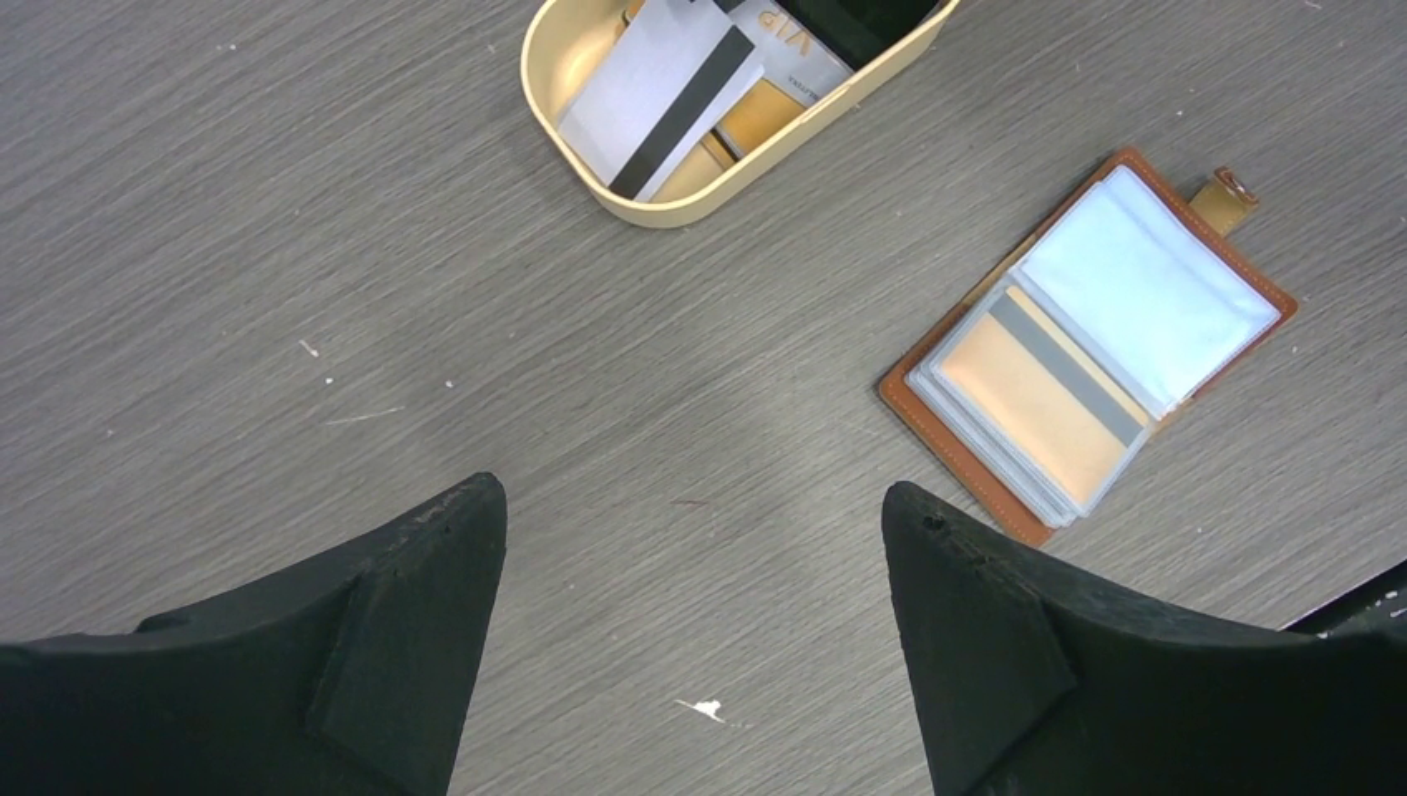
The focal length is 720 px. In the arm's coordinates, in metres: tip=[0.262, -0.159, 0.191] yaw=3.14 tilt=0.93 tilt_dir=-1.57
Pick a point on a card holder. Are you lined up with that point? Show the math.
Card holder: at (1223, 199)
Spot straight below the gripper: (700, 464)
Offset right in the image: about 0.232 m
Offset up in the image: about 0.115 m
Image right, in the arm's axes = (cos(yaw), sin(yaw)) = (cos(3.14), sin(3.14)) = (-1.000, 0.002)
Image up, in the arm's axes = (-sin(yaw), cos(yaw)) = (-0.002, -1.000)
Move = offset right * image right + offset up * image up = 0.232 * (-1.000, 0.002) + 0.115 * (-0.002, -1.000) = (-0.232, -0.115) m
Goal = tip + move = (0.262, -0.159) + (-0.232, -0.115) = (0.030, -0.274) m
Length of the move = sqrt((-0.232)^2 + (-0.115)^2) = 0.259 m
Lined up (within 0.02 m)? 0.259 >= 0.02, so no
